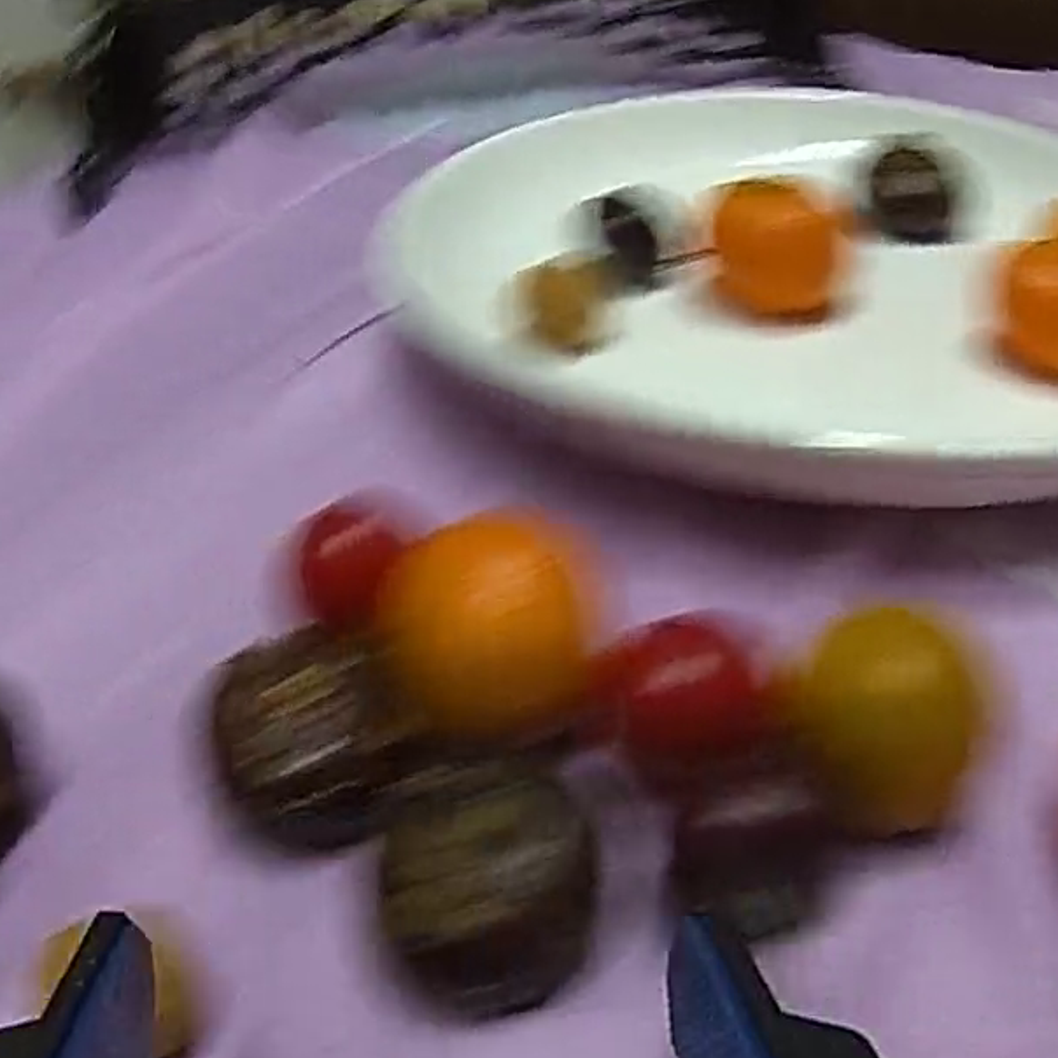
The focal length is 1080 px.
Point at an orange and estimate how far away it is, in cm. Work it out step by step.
Position in the image: (486, 617)
Edge pixels: (383, 653), (596, 603)
Size in pixels = √((596 − 383)² + (653 − 603)²) = 219 px
Actual size ≈ 3.6 cm
Distance = focal length × actual size / size in pixels = 1080 × 3.6 / 219 = 17.8 cm
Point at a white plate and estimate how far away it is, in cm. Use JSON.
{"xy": [885, 403], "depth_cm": 24.4}
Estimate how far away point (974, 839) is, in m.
0.16
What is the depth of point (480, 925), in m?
0.15
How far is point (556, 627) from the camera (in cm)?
17.1
